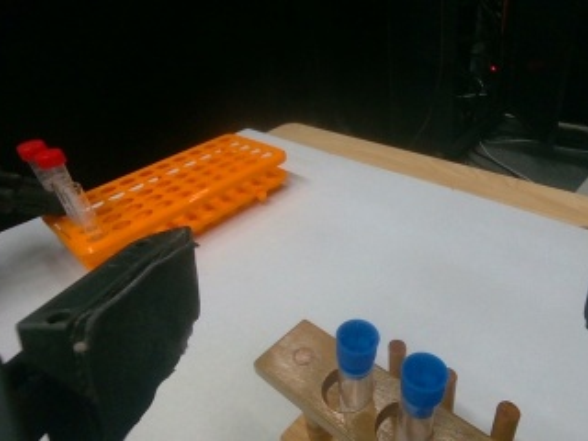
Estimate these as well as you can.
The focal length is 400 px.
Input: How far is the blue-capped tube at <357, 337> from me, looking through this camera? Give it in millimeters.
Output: 149 mm
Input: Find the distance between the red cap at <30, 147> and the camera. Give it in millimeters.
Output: 347 mm
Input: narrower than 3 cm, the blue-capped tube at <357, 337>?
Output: yes
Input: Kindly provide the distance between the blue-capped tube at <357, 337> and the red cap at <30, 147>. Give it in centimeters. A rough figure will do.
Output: 36 cm
